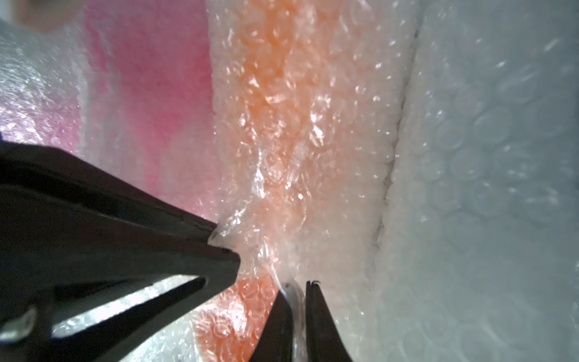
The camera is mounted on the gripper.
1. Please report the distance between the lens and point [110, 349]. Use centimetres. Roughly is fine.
7 centimetres
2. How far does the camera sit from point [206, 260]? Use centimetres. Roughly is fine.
9 centimetres
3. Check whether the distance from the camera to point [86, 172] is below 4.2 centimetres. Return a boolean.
False
